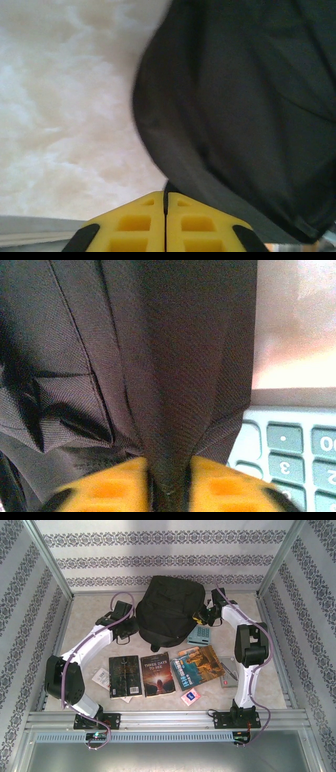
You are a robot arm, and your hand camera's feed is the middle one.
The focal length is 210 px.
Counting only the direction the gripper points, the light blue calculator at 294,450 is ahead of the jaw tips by 1.0 in.
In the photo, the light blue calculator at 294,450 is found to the right of the gripper.
